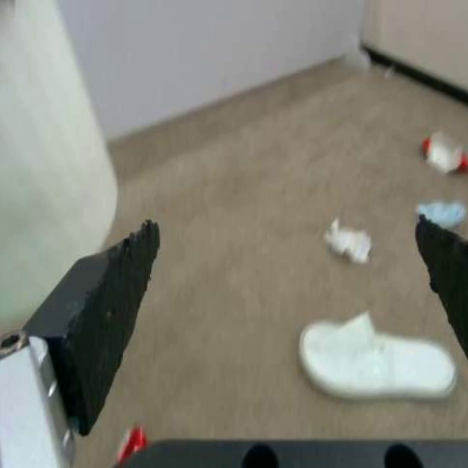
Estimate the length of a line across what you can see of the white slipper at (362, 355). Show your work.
Physical span ≈ 26.5 cm
Opposite edges: (299, 355), (449, 355)
Span in the image = 449 - 299 = 150 px
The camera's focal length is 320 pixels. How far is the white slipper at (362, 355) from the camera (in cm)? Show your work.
Depth = focal length * physical span / span in the image = 320 * 26.5 / 150 = 56.5 cm
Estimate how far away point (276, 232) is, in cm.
75.4
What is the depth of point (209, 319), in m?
0.58
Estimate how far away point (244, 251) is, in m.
0.70
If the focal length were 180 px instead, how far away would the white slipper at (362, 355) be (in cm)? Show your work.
Depth = focal length * physical span / span in the image = 180 * 26.5 / 150 = 31.8 cm
